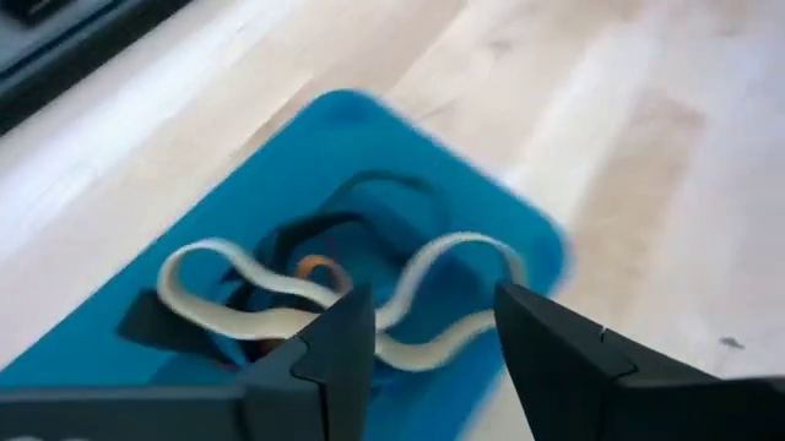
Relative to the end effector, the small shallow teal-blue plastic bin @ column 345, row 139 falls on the left.
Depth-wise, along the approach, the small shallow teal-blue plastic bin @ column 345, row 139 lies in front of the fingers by four inches.
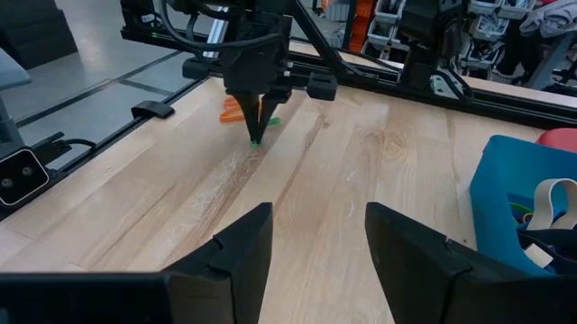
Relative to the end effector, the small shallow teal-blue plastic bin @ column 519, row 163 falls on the right.
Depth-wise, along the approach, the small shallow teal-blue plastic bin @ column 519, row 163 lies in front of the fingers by nine inches.
